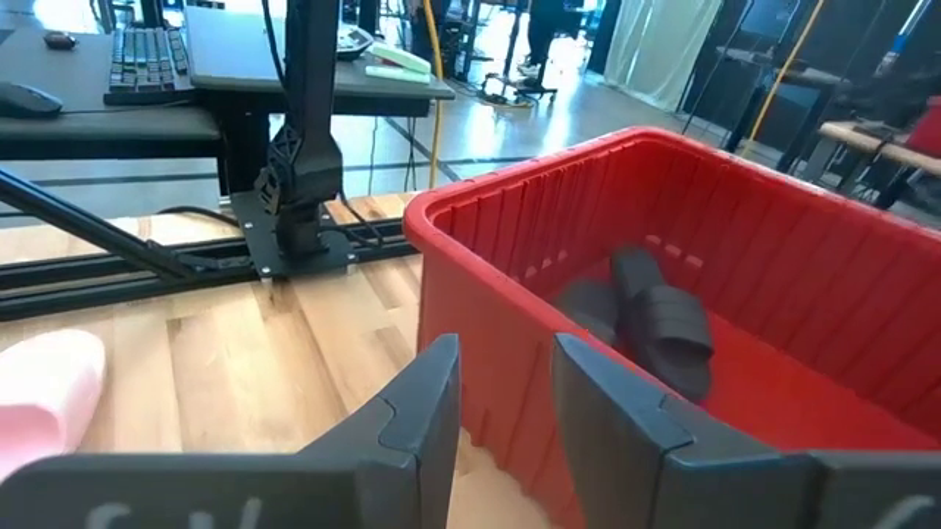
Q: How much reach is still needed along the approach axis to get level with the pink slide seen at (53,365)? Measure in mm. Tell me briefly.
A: About 232mm along the axis.
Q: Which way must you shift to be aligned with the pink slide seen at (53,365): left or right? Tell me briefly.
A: Confirmed: left.
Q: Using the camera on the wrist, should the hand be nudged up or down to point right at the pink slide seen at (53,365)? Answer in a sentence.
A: The gripper should go down.
